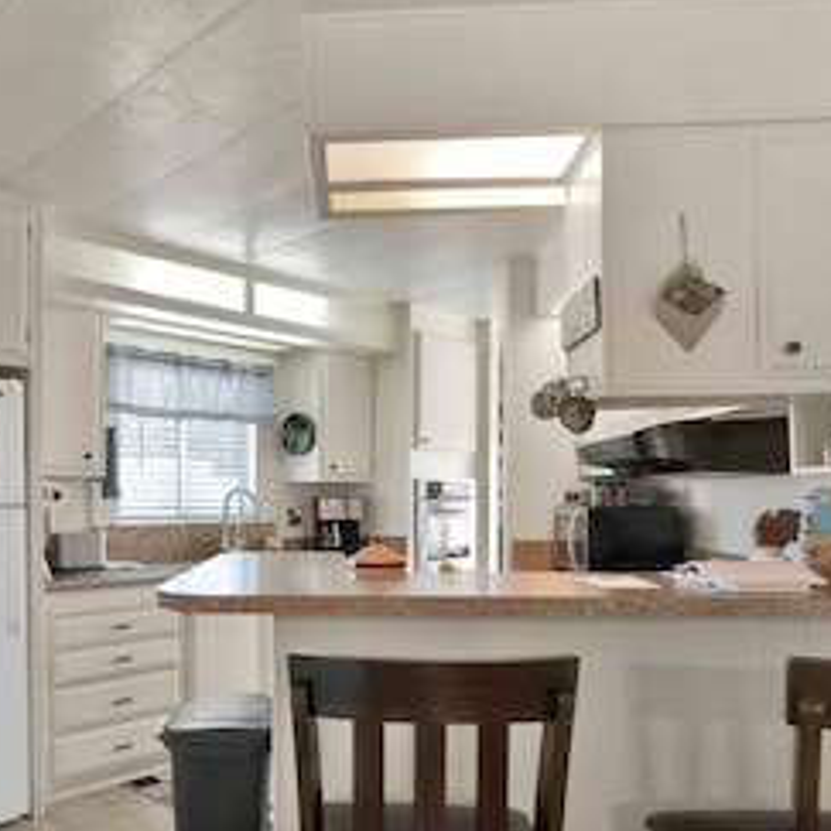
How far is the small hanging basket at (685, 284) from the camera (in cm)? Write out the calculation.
Edge pixels: (682, 213), (691, 352)
Physical size ≈ 33.5 cm
Size in the image = √((691 − 682)² + (352 − 213)²) = 139 px
Focal length ≈ 810 px
Distance = focal length × physical size / size in the image = 810 × 33.5 / 139 = 195.2 cm
